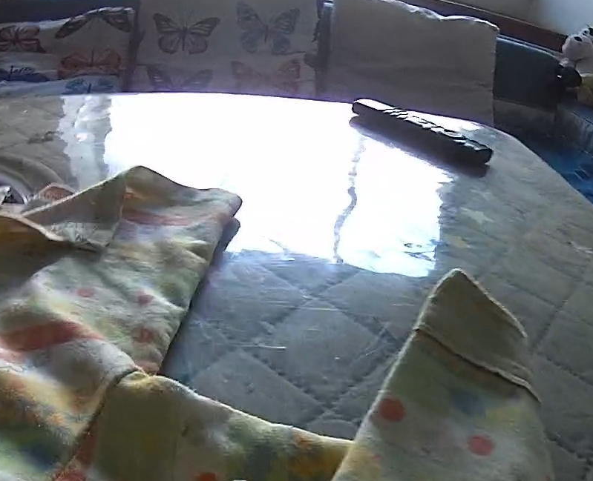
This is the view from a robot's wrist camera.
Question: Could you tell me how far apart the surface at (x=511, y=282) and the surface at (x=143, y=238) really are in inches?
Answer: 8.6 inches

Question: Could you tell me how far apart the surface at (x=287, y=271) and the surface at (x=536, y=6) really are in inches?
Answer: 107.6 inches

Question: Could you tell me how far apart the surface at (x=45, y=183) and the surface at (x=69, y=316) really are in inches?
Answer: 7.2 inches

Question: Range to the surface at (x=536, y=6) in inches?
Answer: 95.9 inches

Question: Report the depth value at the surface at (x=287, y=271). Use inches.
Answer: 11.6 inches

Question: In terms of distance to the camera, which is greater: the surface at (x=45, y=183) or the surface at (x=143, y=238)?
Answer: the surface at (x=45, y=183)

